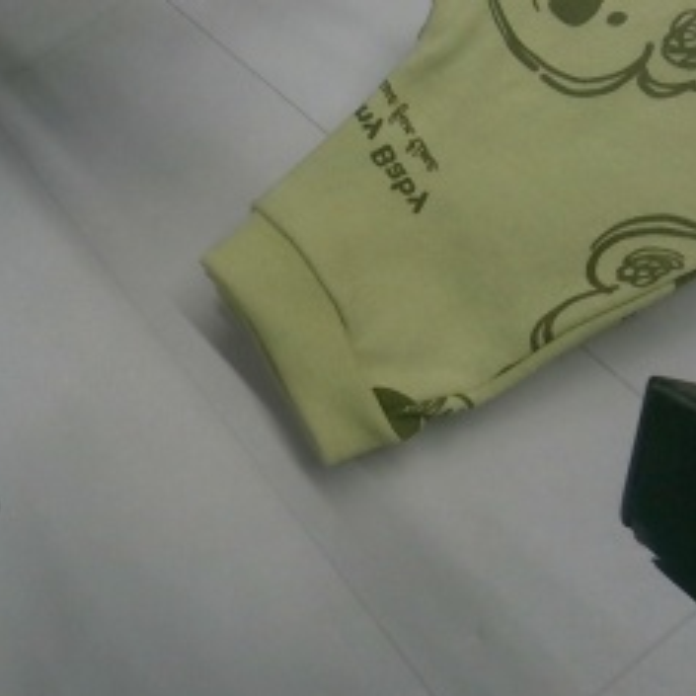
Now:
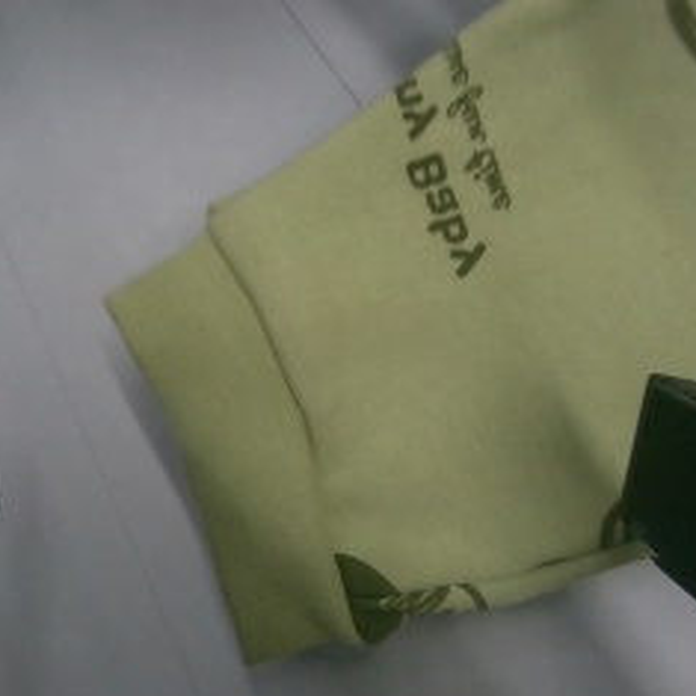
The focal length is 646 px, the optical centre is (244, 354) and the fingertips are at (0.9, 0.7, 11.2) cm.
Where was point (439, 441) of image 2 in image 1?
[422, 312]
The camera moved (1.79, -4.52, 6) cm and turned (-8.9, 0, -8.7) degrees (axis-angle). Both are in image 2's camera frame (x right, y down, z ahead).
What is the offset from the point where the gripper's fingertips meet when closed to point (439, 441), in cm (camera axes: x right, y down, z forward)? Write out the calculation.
In image 1: (422, 312)
Lens distortion: small
Corrected for the turn = (422, 312) rotated by (8.9, 0, 8.7) degrees = (438, 238)
Disparity in y = 238 - 441 = -203 px
Pixels from centre = 238 - 354 = -116 px
Depth = (focal length × move down - pixels from centre × move ahead) / disparity = (646 × (-4.52) - (-116) × 6) / (-203) = (-2919.92 - (-696)) / (-203) = -2223.92 / (-203) = 11.0 cm
Right of the camera = (x - centre x) × depth / focal length = (439 - 244) × 11.0 / 646 = 3.3 cm
Down from the camera = (y - centre y) × depth / focal length = (441 - 354) × 11.0 / 646 = 1.5 cm
From the fingertips = (right, down, depth) - fingertips = (3.3, 1.5, 11.0) - (0.9, 0.7, 11.2) = (2.4, 0.8, -0.2) cm
Between the fingers? maybe
